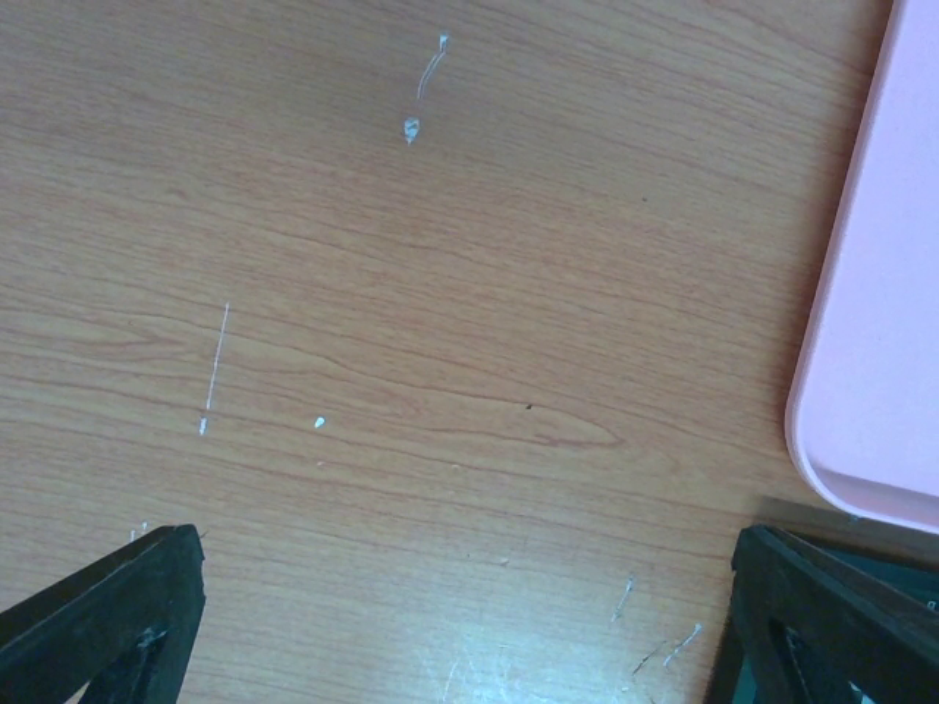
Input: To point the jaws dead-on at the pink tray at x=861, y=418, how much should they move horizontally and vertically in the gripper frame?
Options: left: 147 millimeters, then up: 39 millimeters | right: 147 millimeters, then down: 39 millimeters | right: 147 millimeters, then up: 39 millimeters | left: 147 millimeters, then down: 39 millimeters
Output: right: 147 millimeters, then down: 39 millimeters
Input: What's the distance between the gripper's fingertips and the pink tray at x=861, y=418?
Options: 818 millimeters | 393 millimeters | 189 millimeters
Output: 189 millimeters
